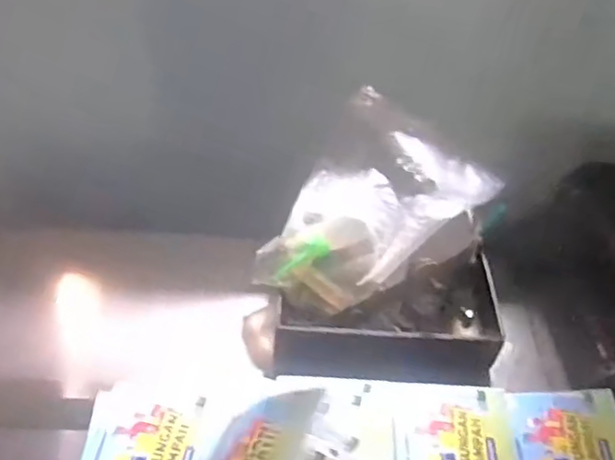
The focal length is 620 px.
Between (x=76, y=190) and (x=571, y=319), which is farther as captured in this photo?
(x=76, y=190)

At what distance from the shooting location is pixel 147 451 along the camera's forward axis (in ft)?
1.72

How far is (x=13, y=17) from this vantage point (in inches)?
28.41

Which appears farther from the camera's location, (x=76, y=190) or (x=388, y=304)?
(x=76, y=190)

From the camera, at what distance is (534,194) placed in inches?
29.91

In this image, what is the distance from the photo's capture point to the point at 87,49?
73.3 centimetres

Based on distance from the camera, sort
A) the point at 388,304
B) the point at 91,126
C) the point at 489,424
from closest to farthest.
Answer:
the point at 489,424
the point at 388,304
the point at 91,126

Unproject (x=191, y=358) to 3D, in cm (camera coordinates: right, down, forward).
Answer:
(-11.4, 12.6, 60.5)

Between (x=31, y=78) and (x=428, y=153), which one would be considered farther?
(x=31, y=78)

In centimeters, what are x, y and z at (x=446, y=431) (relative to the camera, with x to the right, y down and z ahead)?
(12.6, 18.1, 55.5)

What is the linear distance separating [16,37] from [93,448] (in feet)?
1.62

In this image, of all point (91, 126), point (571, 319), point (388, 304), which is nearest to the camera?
point (388, 304)

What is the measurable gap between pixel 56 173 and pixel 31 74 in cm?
12.6

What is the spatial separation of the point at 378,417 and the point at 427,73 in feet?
1.40

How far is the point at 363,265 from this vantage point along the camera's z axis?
0.62 metres

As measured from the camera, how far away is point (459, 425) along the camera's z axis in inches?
22.12

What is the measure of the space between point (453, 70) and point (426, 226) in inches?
9.62

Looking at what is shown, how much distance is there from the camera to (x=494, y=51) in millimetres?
754

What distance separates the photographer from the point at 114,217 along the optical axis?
2.664ft

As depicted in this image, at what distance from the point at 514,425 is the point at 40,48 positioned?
672 mm

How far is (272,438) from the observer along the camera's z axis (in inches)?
14.78

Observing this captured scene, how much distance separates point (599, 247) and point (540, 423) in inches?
9.29

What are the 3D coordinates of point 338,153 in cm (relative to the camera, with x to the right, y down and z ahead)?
(3.4, -8.5, 68.3)
